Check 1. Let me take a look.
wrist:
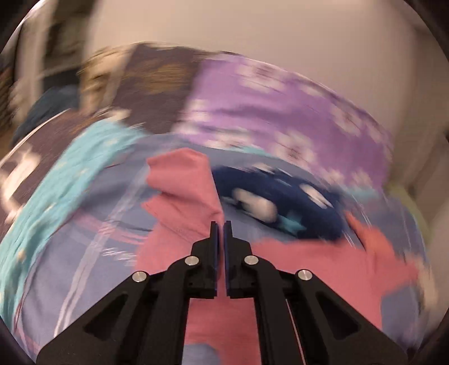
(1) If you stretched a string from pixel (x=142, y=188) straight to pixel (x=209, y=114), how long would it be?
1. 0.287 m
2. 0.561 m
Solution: 2
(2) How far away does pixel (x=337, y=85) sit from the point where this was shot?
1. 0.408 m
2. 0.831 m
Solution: 2
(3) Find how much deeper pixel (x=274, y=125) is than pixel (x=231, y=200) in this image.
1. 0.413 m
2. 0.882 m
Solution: 1
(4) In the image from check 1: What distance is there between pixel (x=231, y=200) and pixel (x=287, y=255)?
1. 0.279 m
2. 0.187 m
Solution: 2
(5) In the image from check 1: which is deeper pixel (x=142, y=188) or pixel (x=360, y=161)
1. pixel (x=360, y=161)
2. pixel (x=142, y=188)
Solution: 1
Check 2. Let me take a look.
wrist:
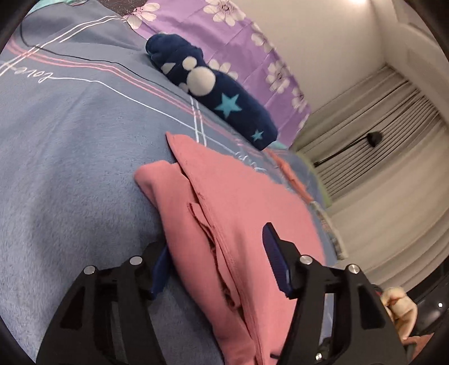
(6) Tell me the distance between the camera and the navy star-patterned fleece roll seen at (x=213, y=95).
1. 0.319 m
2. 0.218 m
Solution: 1
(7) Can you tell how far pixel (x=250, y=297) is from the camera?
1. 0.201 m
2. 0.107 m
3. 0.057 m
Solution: 2
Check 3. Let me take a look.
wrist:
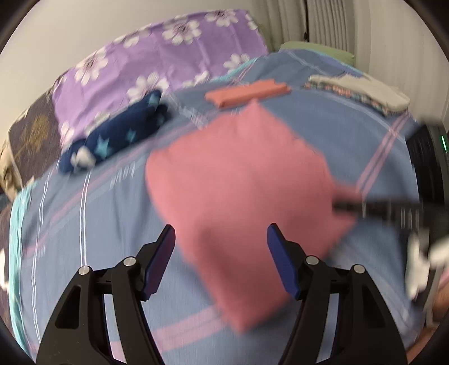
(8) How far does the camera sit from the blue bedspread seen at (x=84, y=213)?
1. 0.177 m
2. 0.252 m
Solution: 2
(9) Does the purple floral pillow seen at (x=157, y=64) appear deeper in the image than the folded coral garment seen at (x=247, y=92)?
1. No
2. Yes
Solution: 2
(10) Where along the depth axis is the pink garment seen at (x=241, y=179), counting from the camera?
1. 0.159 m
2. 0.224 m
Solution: 2
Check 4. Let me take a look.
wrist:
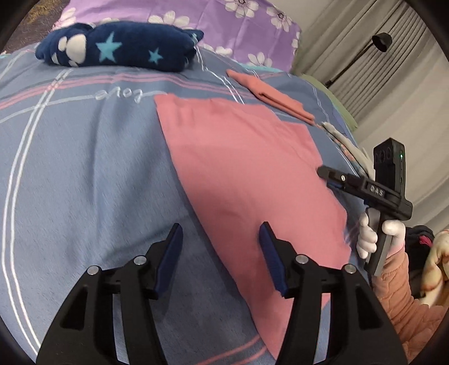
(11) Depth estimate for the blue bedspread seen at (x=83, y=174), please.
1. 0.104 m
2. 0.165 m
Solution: 1
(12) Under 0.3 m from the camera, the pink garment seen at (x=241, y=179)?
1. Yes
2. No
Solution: 1
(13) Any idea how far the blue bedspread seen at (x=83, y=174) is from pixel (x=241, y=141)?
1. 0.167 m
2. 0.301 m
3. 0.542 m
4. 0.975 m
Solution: 1
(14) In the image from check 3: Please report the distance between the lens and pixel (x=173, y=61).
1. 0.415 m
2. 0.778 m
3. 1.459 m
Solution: 2
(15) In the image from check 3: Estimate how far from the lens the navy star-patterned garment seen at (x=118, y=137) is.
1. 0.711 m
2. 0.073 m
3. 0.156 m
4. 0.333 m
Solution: 4
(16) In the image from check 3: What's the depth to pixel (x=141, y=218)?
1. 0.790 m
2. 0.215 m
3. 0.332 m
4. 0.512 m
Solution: 2
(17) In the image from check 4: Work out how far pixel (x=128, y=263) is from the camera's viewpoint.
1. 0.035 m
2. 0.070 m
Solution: 2
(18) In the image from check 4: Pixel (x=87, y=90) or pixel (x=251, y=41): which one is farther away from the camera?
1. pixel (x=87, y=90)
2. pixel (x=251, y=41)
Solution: 2
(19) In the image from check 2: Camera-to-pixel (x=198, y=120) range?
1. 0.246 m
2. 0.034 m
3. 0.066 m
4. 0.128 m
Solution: 1
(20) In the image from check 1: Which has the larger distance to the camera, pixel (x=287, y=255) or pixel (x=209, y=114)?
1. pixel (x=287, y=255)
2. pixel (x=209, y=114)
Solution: 2
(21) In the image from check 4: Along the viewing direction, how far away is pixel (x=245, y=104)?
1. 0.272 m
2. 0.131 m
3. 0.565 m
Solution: 1
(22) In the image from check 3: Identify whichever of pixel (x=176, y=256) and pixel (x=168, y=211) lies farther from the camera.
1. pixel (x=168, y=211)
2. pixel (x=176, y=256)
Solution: 1
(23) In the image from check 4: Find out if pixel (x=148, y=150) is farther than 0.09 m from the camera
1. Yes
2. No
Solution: 1
